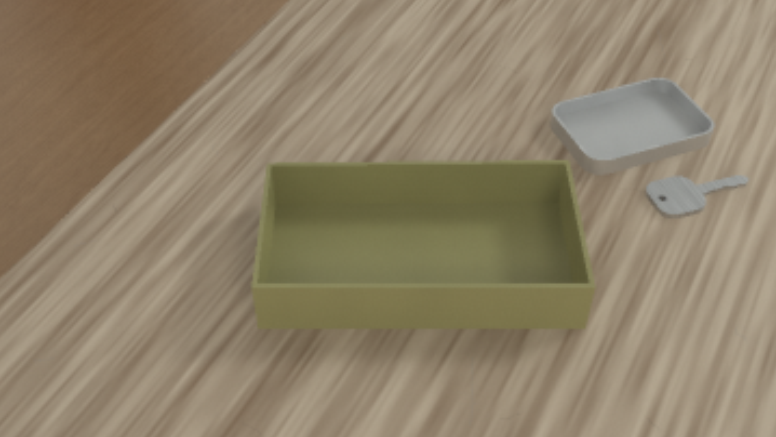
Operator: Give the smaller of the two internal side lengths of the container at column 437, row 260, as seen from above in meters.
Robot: 0.075 m
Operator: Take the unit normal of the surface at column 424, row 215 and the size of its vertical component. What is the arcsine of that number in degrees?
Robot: 89 deg
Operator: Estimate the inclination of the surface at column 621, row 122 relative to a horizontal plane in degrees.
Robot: 0 deg
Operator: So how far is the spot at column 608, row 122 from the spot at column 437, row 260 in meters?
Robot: 0.137 m
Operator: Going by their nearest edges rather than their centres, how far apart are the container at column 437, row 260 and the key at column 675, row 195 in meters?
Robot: 0.041 m
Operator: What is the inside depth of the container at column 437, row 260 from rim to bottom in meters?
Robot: 0.025 m
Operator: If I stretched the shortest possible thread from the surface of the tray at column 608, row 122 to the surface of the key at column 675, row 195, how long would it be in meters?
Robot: 0.015 m
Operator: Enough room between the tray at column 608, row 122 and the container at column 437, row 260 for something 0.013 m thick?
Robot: yes
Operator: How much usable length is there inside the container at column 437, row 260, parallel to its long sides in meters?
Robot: 0.138 m
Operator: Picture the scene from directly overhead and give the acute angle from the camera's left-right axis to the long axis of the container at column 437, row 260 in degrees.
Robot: 0 deg
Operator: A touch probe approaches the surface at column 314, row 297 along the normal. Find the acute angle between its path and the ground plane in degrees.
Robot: 3 deg
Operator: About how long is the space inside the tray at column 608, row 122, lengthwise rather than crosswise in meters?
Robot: 0.070 m
